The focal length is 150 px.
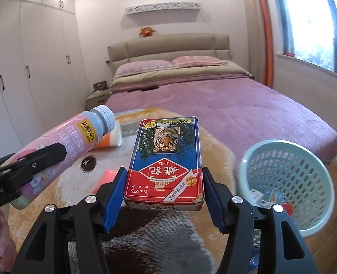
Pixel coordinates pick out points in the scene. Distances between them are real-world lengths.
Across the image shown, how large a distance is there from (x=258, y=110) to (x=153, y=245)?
0.981m

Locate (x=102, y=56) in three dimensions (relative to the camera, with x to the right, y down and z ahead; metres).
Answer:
(-1.046, -1.279, 1.942)

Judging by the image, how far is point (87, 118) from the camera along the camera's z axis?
0.504 feet

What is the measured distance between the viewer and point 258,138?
60.6 cm

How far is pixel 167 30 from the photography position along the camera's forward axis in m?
1.861

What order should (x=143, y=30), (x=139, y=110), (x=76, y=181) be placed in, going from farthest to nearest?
(x=143, y=30), (x=139, y=110), (x=76, y=181)

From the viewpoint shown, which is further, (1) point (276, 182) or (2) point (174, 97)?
(2) point (174, 97)

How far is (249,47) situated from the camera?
1972 millimetres

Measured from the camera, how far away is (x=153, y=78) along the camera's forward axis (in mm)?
1504

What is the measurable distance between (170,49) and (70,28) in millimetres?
1599

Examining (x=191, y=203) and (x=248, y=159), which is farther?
(x=248, y=159)

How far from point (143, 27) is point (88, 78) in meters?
1.231

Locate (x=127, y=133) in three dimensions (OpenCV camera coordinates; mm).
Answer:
(-108, -10, 387)

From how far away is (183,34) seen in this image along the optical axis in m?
1.832

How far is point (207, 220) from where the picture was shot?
18.3 cm

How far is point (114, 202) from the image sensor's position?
0.082 meters

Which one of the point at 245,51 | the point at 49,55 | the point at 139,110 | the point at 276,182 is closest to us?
the point at 276,182

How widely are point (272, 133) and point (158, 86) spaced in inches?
47.44

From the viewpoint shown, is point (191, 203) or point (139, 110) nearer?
point (191, 203)

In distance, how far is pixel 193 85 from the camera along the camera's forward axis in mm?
1425

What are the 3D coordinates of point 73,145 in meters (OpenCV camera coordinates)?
(-0.098, 0.009, 0.130)

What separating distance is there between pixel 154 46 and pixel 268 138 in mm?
1915

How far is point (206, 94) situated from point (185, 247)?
1.147 metres
